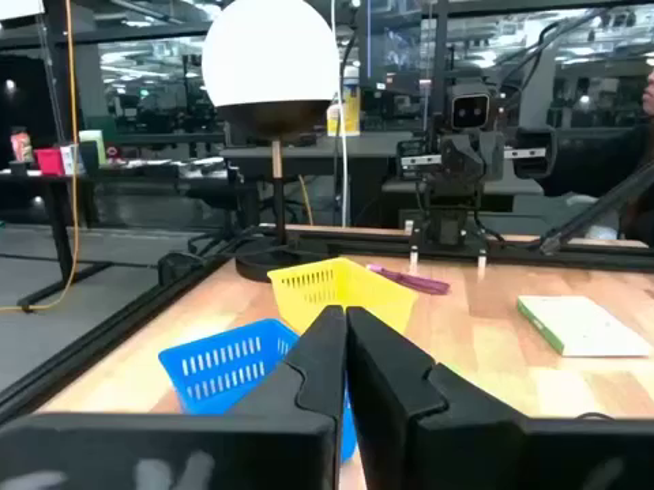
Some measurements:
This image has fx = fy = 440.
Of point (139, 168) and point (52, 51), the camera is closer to point (139, 168).
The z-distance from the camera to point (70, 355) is 1.4 feet.
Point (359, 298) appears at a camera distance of 1.8 feet.
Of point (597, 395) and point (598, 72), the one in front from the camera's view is point (597, 395).
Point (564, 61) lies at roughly 10.5 feet from the camera.
